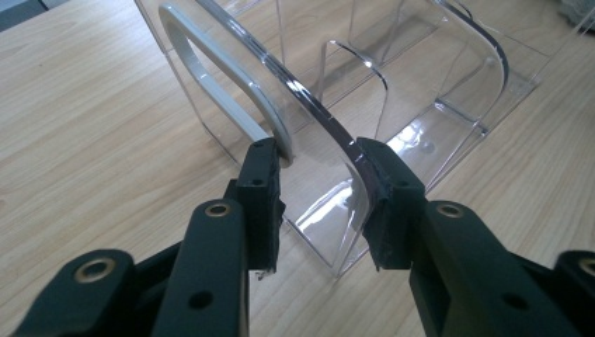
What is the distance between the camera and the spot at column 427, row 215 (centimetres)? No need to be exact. 8 cm
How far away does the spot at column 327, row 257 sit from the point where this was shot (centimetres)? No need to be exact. 19 cm
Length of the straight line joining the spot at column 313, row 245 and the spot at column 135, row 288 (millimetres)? 145 mm
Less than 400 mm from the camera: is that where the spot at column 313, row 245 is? Yes
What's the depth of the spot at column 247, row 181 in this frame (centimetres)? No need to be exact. 8 cm
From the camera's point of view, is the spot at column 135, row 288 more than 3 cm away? Yes
